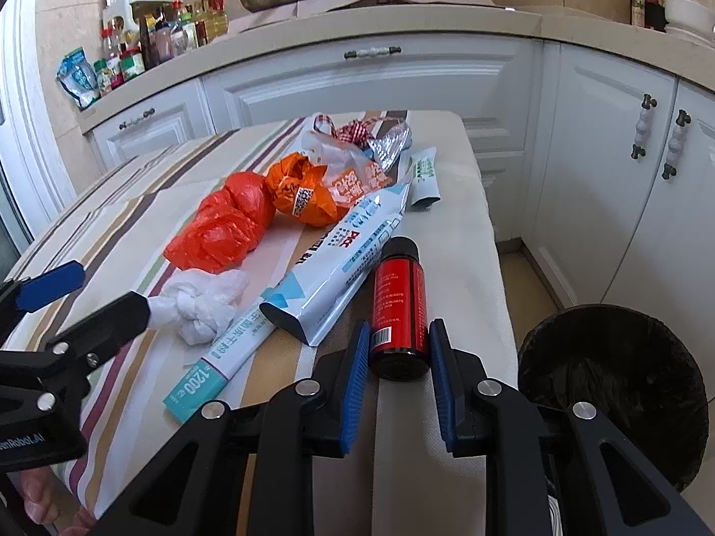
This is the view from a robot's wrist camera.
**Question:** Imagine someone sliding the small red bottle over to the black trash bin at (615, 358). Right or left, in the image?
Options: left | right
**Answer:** right

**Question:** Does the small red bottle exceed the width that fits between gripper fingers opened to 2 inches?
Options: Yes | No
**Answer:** No

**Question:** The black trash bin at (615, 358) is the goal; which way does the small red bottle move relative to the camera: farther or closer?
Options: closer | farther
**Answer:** farther

